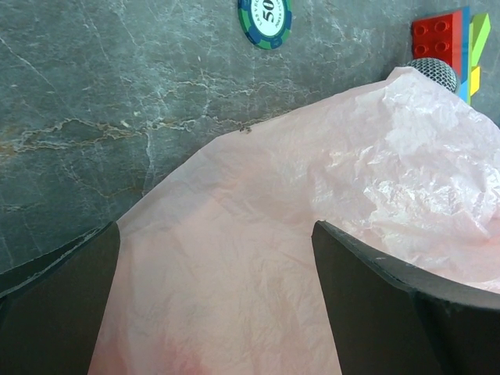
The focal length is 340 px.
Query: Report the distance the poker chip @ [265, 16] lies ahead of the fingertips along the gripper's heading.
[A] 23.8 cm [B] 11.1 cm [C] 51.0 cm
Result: B
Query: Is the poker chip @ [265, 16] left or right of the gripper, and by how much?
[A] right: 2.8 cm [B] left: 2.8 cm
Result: A
